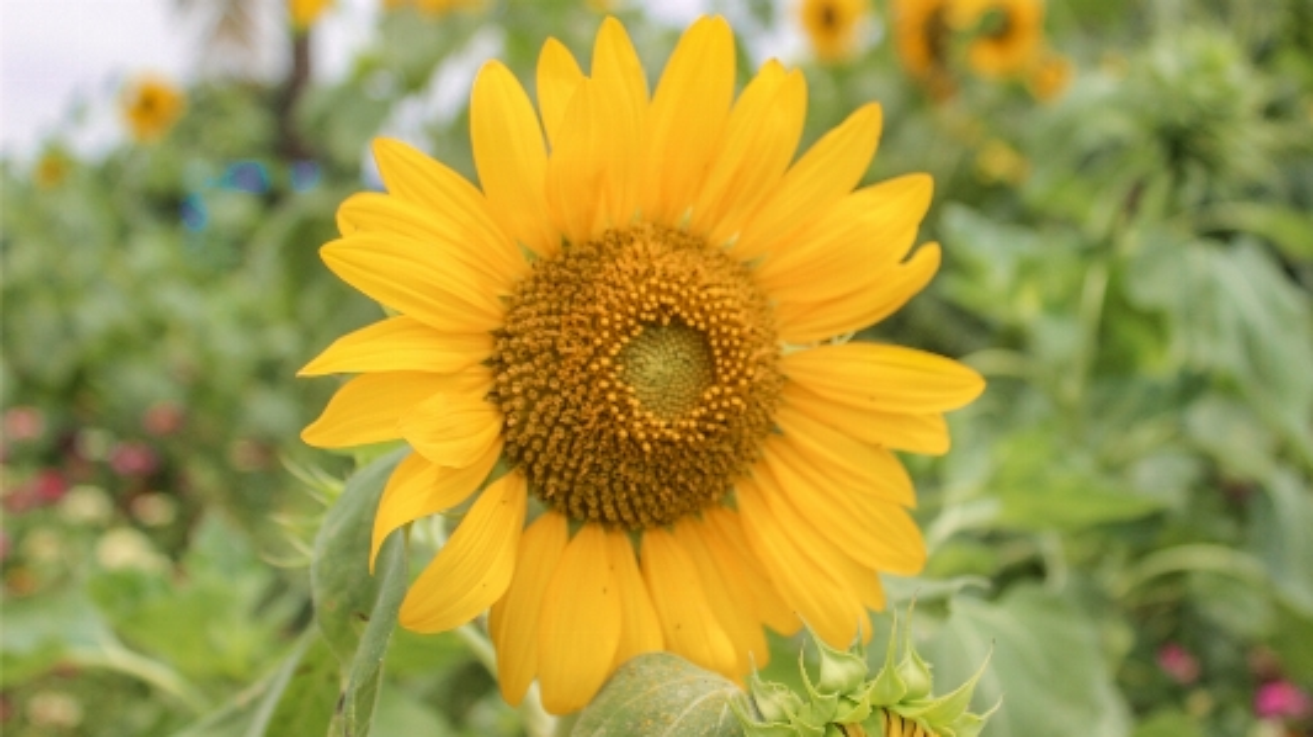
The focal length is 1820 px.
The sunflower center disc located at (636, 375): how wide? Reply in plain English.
Edge to edge, the sunflower center disc located at (636, 375) spans 0.071 m.

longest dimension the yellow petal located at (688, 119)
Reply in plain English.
In the real world, the longest dimension of the yellow petal located at (688, 119) is about 0.050 m.

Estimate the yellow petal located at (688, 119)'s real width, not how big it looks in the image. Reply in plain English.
The estimated width of the yellow petal located at (688, 119) is 0.017 m.

